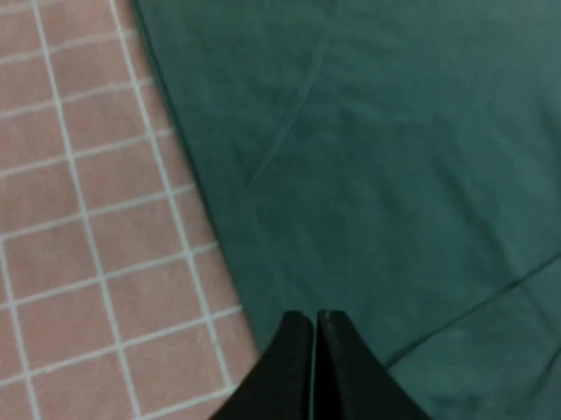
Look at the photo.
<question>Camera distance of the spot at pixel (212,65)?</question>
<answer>340 mm.</answer>
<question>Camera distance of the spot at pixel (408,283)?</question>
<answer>289 mm.</answer>
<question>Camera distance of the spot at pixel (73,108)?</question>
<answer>328 mm.</answer>
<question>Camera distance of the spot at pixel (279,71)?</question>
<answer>339 mm.</answer>
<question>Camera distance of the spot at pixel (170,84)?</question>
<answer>334 mm.</answer>
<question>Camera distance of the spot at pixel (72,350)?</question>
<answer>276 mm.</answer>
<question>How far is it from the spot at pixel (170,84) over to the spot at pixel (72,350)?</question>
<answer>166 mm.</answer>
